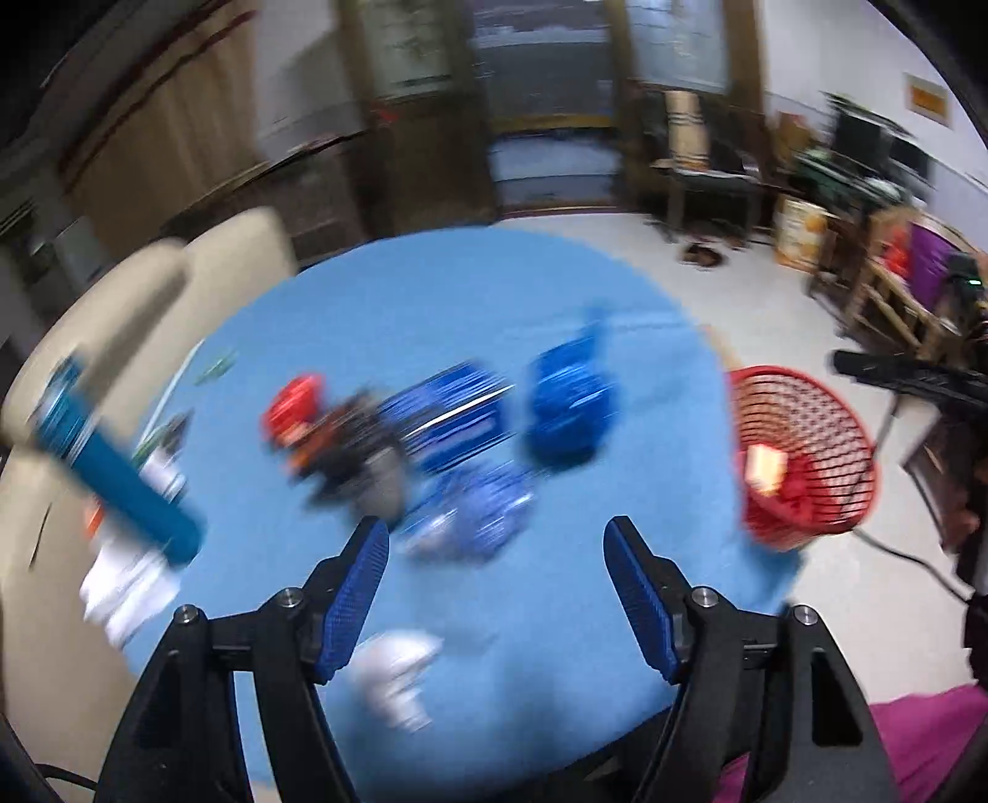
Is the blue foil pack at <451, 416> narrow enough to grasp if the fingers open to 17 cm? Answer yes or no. Yes.
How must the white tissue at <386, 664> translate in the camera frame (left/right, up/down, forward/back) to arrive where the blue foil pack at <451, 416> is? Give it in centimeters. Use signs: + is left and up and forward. -3.6, +16.5, +10.5
